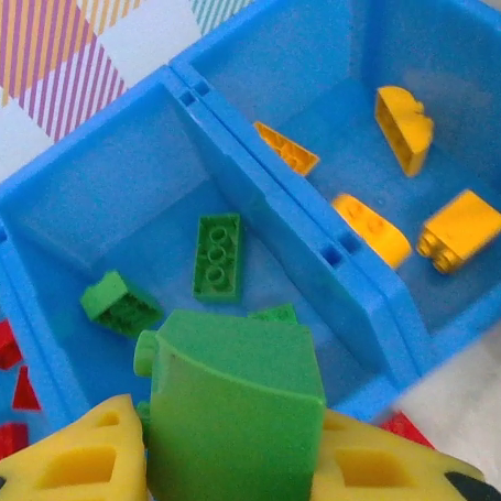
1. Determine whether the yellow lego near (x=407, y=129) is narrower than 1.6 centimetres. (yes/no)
no
